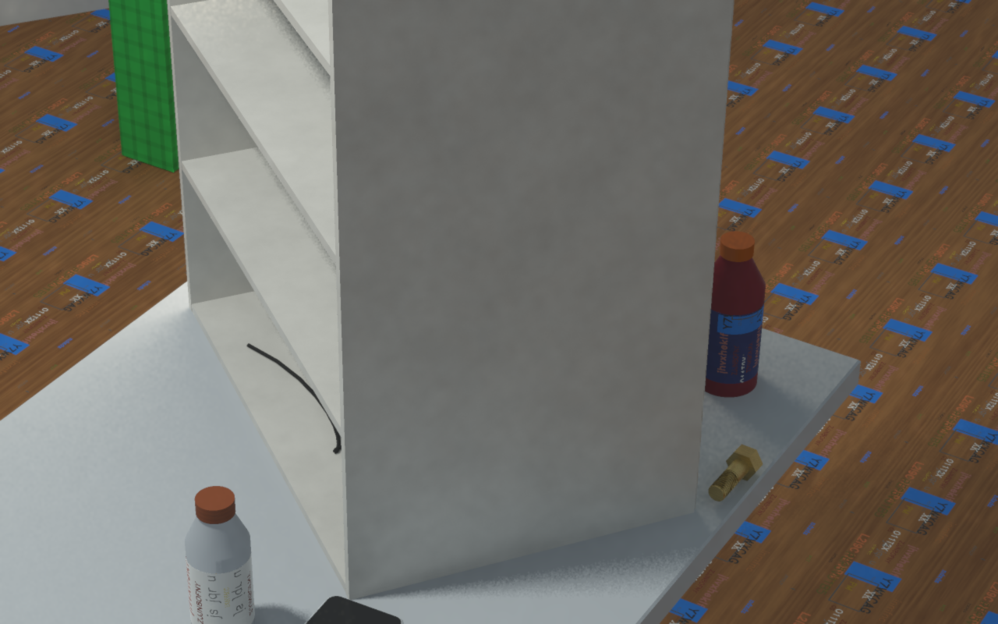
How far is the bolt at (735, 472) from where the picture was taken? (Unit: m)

1.96 m

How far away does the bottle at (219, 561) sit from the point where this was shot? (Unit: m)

1.75 m

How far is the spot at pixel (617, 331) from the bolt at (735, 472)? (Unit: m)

0.22 m

